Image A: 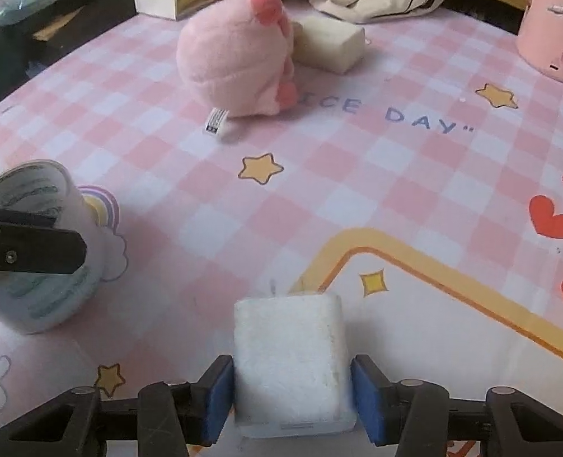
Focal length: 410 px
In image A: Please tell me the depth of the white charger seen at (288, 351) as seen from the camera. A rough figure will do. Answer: 129 mm
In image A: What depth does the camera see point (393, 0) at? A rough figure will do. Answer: 362 mm
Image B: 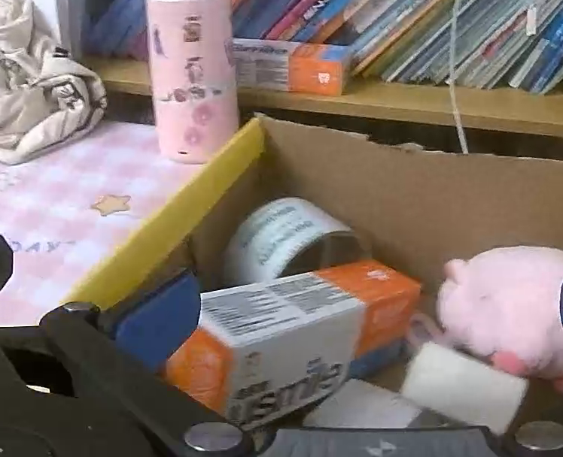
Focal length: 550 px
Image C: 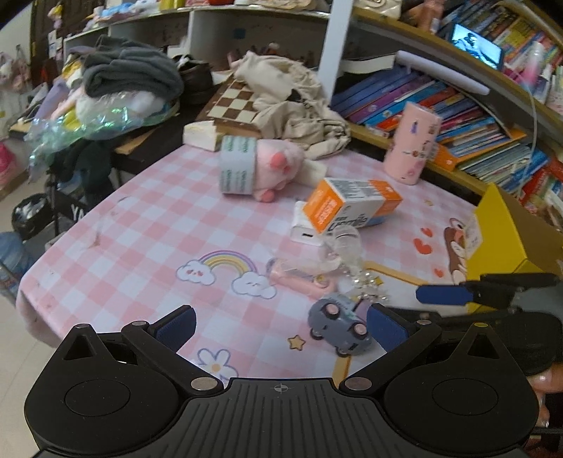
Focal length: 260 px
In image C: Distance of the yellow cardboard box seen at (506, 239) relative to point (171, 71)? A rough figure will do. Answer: 631 mm
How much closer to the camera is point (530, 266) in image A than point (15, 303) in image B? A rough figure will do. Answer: 195 mm
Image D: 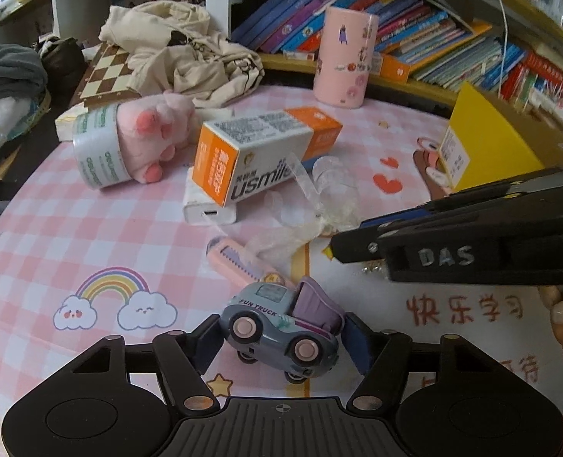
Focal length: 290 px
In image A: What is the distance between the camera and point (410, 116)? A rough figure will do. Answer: 274 mm
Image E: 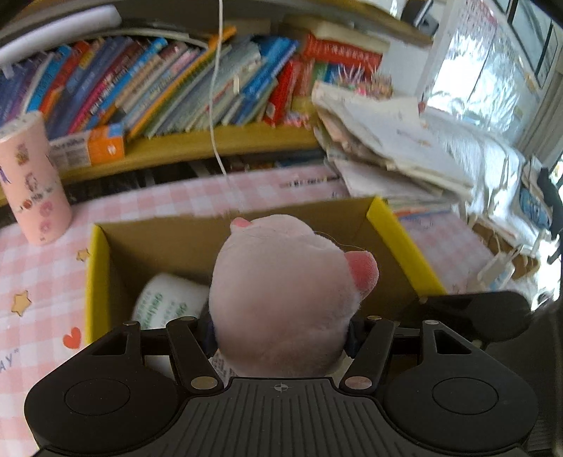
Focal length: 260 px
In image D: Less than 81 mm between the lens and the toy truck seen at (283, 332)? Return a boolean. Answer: False
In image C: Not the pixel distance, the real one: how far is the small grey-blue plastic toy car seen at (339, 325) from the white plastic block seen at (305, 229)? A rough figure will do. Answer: 133 mm
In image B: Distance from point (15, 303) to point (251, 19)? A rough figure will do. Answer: 412 mm
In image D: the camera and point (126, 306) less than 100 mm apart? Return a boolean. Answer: False
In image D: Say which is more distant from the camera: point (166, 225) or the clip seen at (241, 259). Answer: Point (166, 225)
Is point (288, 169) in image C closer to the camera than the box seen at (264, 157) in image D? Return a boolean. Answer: False
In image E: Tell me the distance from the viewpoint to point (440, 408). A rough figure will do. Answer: 44 mm
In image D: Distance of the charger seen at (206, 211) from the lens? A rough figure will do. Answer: 226 mm
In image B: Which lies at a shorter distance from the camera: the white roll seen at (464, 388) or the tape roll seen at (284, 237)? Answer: The white roll
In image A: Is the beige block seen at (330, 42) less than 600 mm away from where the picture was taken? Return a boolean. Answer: True
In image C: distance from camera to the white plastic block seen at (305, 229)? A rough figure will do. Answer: 311 mm
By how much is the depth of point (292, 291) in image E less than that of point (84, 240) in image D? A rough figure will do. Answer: 118 mm
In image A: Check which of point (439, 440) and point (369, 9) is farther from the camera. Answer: Point (369, 9)
